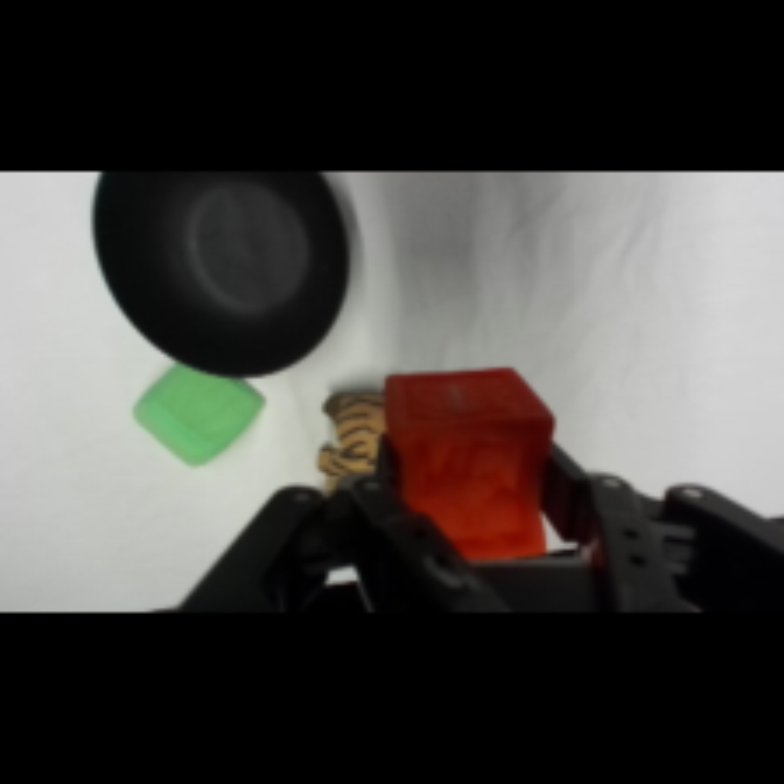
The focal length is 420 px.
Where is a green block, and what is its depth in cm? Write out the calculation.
Pixel: (201, 414)
Opposite edges: (165, 373), (232, 440)
Size in the image = √((232 − 165)² + (440 − 373)²) = 95 px
True size ≈ 7.9 cm
Distance = focal length × true size ÷ size in the image = 420 × 7.9 ÷ 95 = 34.9 cm
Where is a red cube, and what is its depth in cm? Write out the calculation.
Pixel: (467, 460)
Opposite edges: (397, 463), (544, 463)
Size in the image = 544 − 397 = 147 px
True size ≈ 4.8 cm
Distance = focal length × true size ÷ size in the image = 420 × 4.8 ÷ 147 = 13.7 cm
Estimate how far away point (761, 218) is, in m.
0.31
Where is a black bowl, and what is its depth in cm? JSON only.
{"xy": [222, 267], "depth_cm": 34.8}
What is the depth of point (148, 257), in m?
0.32
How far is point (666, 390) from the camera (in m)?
0.37
